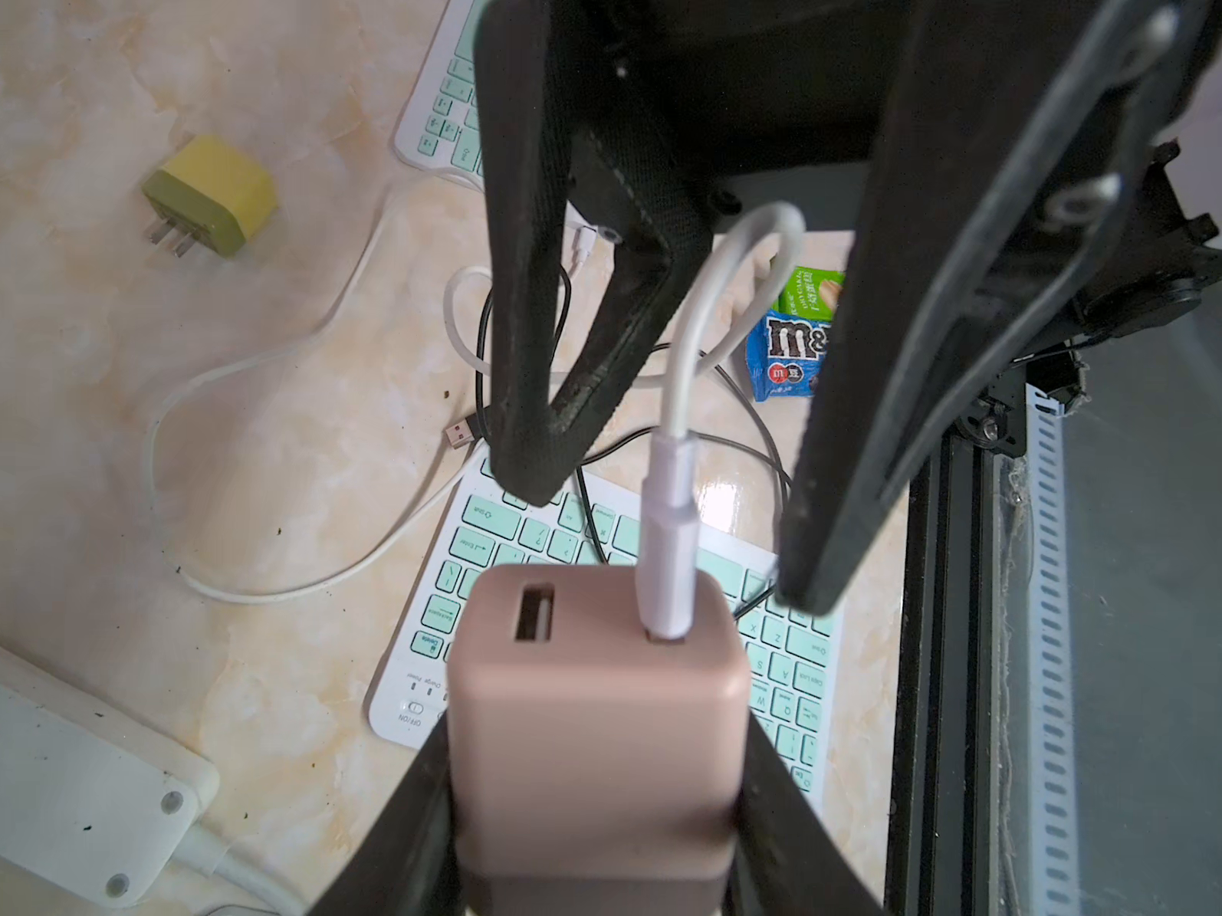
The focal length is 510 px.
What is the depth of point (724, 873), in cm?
7.4
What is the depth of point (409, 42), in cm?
35.5
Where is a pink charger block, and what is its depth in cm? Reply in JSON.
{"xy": [592, 661], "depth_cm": 6.6}
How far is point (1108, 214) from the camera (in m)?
0.072
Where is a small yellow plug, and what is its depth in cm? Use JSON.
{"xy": [213, 195], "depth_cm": 26.3}
